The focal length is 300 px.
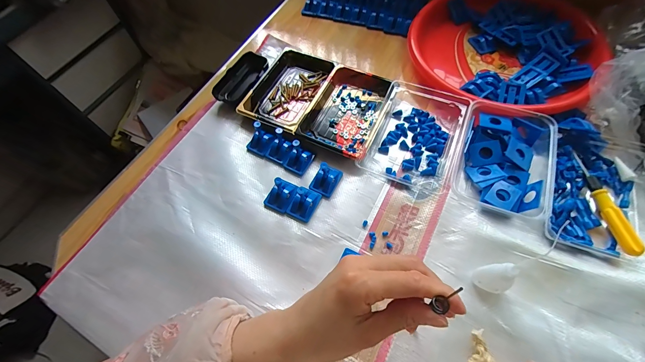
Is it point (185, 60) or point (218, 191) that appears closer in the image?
point (218, 191)

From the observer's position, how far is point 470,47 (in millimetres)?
538

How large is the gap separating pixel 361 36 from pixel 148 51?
905mm

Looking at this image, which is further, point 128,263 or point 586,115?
point 586,115

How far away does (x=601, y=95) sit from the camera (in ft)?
1.42

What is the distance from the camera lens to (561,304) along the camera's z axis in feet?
1.08

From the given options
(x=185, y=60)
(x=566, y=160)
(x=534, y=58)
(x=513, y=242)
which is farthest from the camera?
(x=185, y=60)

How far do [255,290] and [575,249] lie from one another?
0.39 metres

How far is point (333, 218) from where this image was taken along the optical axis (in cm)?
39.9

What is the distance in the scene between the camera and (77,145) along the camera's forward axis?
3.760 feet

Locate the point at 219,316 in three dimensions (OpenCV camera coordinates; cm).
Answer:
(-9.3, 12.3, 27.0)

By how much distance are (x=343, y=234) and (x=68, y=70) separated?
3.584 ft

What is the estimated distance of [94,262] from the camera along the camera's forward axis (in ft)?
1.26

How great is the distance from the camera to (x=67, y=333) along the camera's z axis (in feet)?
3.74

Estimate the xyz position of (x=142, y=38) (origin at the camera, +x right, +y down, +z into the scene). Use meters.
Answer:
(-0.656, -0.518, 1.085)

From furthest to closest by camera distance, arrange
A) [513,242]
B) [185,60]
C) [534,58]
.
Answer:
[185,60] > [534,58] > [513,242]

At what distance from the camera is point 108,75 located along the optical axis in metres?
1.05

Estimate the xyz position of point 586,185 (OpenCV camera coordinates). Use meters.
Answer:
(0.342, 0.005, 0.386)

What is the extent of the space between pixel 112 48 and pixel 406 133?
3.572 ft

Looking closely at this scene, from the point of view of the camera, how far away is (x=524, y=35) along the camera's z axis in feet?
1.67

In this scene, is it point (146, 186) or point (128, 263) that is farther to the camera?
point (146, 186)

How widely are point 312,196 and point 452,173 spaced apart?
0.20 m

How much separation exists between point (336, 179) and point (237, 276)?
0.18m
